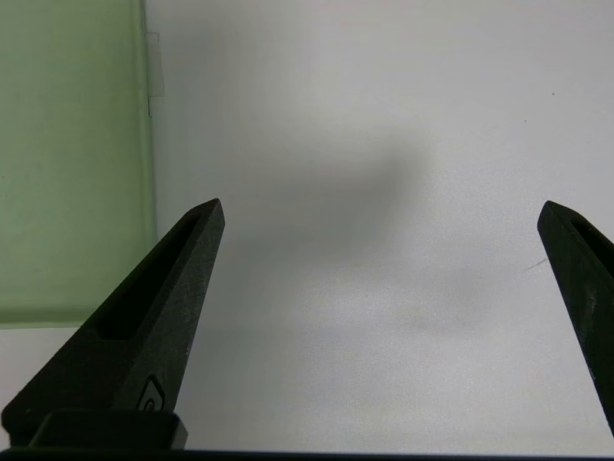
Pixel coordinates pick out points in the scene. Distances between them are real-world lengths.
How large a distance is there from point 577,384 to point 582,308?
164 mm

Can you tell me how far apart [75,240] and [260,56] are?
130 mm

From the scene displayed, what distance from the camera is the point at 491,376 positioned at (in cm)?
21.2

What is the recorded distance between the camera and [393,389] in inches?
8.44

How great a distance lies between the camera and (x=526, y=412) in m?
0.212

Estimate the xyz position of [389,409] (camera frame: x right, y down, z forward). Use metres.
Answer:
(0.044, 0.094, 0.215)

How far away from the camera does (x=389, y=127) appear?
20.9cm

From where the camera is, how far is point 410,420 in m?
0.215

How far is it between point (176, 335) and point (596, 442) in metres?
0.242

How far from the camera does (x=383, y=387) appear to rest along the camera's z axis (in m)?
0.215

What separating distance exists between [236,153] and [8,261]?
0.412 ft

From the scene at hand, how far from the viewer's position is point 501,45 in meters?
0.205

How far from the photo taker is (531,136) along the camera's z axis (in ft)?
0.675

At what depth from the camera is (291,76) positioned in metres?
0.210

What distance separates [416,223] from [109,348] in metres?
0.168

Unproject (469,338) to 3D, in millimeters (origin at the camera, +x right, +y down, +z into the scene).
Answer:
(86, 57, 212)

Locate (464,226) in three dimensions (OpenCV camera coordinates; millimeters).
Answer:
(82, -2, 209)

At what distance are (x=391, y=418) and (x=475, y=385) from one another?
0.048 metres
